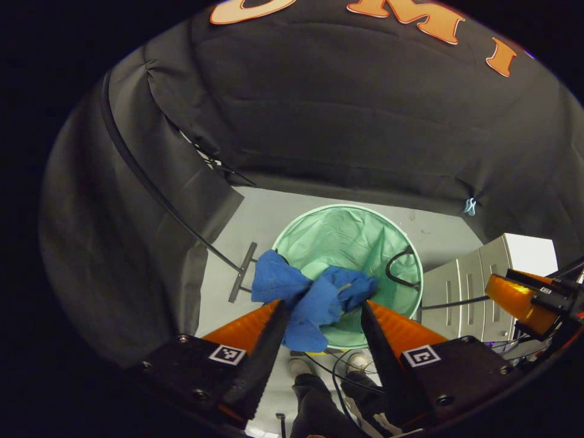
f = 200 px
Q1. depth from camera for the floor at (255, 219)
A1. 96.5 cm

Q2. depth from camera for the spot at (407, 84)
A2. 41.0 cm

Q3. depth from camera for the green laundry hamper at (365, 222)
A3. 47.7 cm

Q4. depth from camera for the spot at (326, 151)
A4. 75.8 cm

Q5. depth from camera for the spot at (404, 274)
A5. 39.8 cm

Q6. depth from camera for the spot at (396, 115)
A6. 53.7 cm

